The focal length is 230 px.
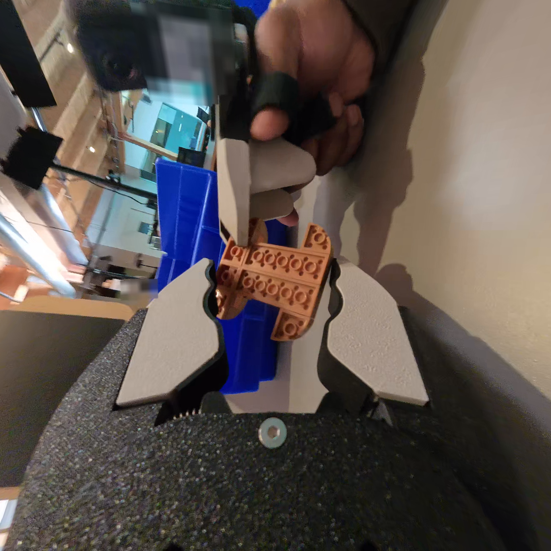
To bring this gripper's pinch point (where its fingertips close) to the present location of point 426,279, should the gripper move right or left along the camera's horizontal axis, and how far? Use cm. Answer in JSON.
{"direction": "right", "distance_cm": 8.2}

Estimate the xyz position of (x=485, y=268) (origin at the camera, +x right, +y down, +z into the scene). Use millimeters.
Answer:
(93, -3, 103)

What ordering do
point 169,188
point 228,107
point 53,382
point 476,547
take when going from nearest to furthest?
point 476,547
point 228,107
point 169,188
point 53,382

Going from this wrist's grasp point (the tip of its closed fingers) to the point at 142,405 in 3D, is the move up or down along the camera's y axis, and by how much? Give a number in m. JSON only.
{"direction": "down", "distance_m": 0.043}

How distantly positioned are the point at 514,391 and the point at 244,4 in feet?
2.277

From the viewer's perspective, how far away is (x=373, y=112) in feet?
0.627

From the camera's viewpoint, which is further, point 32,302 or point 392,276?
point 32,302

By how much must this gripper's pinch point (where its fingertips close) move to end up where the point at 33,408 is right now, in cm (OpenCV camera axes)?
(-44.4, 25.4, 28.0)

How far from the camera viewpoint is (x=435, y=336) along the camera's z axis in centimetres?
11.5

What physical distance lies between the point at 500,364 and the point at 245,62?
186 mm

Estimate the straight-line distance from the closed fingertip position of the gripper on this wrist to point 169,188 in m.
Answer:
0.189

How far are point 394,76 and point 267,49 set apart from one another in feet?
0.364

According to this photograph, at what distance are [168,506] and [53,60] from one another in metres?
6.723

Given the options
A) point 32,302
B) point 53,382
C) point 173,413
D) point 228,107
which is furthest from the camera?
point 32,302

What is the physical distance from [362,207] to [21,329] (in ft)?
2.176

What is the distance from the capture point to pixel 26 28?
10.835ft

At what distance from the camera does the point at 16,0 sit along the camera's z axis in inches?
124.28

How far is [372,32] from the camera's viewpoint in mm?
154

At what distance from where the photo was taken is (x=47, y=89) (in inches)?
22.82

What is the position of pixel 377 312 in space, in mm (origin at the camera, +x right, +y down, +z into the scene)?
(38, 14, 87)

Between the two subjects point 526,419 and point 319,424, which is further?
point 526,419

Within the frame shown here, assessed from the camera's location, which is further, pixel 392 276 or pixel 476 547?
pixel 392 276

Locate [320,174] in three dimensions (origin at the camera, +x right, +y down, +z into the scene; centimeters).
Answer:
(3.8, -8.6, 19.7)

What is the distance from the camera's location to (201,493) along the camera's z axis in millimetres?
42

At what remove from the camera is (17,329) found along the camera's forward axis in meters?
0.463

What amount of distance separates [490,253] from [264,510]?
126 millimetres

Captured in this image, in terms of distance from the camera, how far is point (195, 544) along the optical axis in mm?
37
